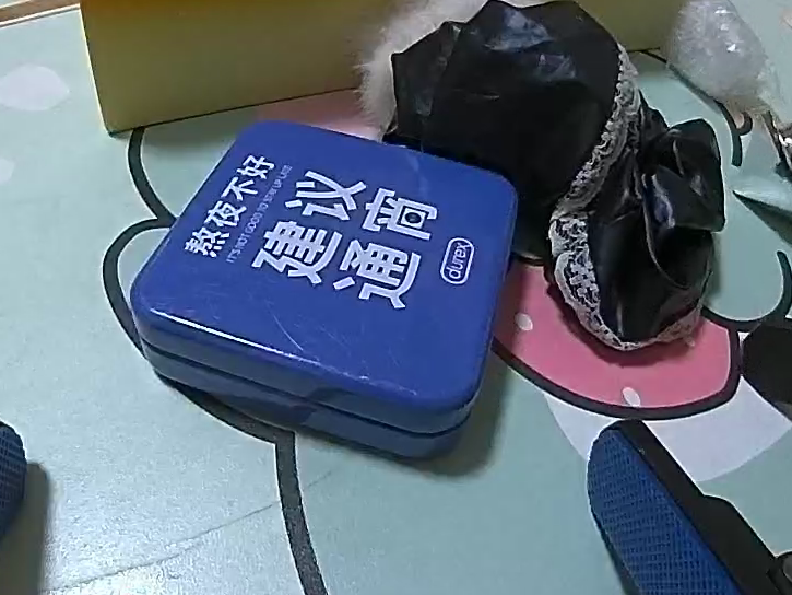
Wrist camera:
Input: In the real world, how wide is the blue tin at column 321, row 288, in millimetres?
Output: 63
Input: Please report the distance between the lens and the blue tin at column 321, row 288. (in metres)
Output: 0.120
